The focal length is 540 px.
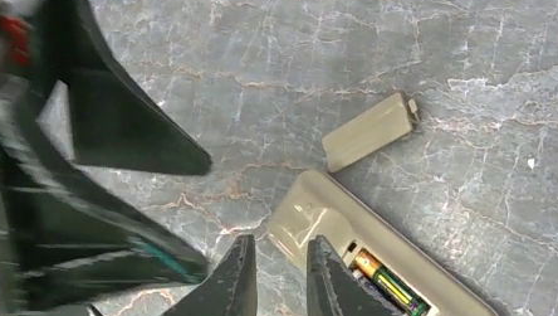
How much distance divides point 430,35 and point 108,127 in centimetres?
18.1

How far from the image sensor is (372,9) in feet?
1.056

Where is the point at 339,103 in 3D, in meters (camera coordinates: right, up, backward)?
(0.036, 0.031, -0.320)

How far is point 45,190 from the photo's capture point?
0.199 metres

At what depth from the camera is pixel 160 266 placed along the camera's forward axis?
0.236 m

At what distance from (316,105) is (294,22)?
0.062 metres

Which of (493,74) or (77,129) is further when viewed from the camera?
(77,129)

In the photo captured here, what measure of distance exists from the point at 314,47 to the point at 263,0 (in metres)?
0.062

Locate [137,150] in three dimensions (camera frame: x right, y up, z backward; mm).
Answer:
(-79, 4, -306)

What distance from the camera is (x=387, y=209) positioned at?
28.7cm

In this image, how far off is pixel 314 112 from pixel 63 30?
145mm

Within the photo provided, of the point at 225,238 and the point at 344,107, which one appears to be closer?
the point at 344,107

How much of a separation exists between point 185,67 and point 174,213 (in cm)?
10.9

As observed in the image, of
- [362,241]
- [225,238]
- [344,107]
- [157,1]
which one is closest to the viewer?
[362,241]

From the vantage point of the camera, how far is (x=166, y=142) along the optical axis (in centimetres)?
30.6

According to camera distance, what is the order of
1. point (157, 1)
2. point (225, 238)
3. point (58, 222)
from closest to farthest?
point (58, 222) < point (225, 238) < point (157, 1)

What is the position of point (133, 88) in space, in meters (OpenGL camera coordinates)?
(-0.076, 0.036, -0.289)

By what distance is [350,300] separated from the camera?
9.6cm

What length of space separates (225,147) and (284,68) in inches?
2.58

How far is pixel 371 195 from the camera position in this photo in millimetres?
295

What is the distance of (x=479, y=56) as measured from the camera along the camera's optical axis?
0.907ft

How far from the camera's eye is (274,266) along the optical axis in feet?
1.054

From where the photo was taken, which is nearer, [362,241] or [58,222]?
[58,222]
